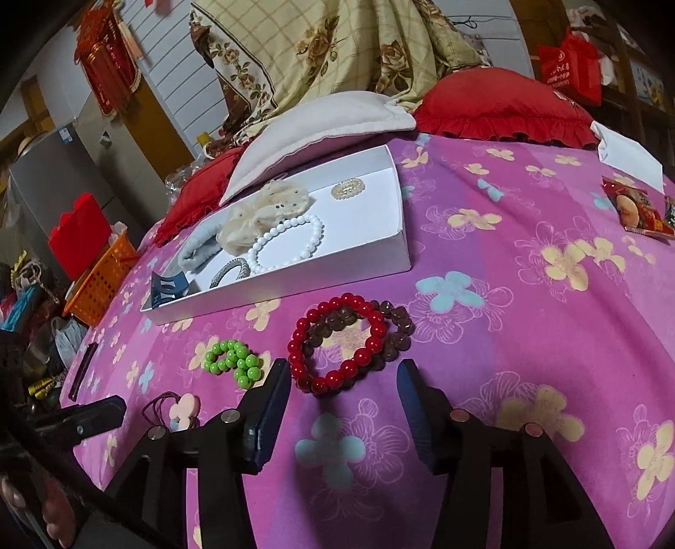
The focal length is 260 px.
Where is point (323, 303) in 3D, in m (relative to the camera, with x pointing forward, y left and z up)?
(0.172, 0.011, -0.002)

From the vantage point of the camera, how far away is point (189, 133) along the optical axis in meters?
1.017

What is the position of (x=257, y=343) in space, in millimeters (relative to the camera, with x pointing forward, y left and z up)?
(190, 63, -33)

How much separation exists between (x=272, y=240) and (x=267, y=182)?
0.911 ft

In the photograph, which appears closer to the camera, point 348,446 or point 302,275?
point 348,446

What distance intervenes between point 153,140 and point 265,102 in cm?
81.7

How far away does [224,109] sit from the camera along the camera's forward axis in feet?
3.056

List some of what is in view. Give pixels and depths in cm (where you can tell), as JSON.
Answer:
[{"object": "pale pillow", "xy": [329, 122], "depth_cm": 37.9}, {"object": "red bead bracelet", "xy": [337, 342]}, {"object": "brown bead bracelet", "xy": [392, 329]}]

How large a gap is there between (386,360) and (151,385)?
0.814 feet

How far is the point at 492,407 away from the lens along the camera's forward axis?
0.099 metres

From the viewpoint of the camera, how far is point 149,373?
23.1cm

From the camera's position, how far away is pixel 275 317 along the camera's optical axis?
0.202 m

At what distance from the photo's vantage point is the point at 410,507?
0.275 feet

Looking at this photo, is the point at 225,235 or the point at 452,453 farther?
the point at 225,235

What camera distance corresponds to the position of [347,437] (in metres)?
0.118

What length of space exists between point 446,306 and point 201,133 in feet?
4.838

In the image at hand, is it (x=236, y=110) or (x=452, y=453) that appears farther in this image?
(x=236, y=110)

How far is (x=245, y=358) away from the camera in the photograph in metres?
0.175
